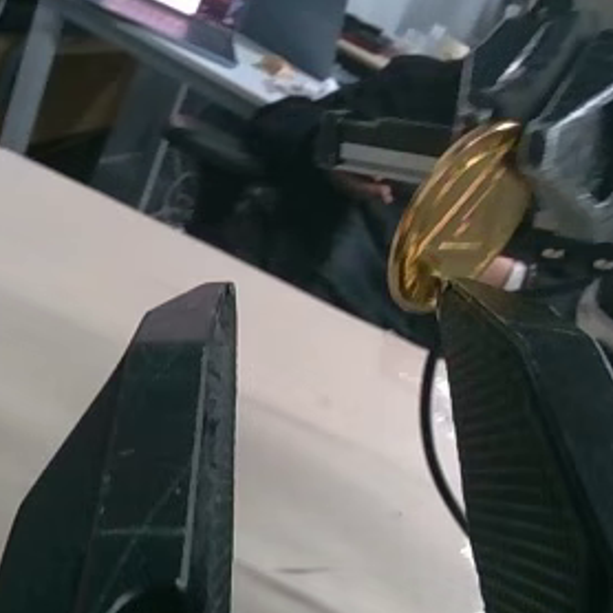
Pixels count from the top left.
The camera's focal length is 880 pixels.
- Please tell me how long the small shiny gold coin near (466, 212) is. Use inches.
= 1.0
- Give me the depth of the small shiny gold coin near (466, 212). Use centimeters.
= 9.9
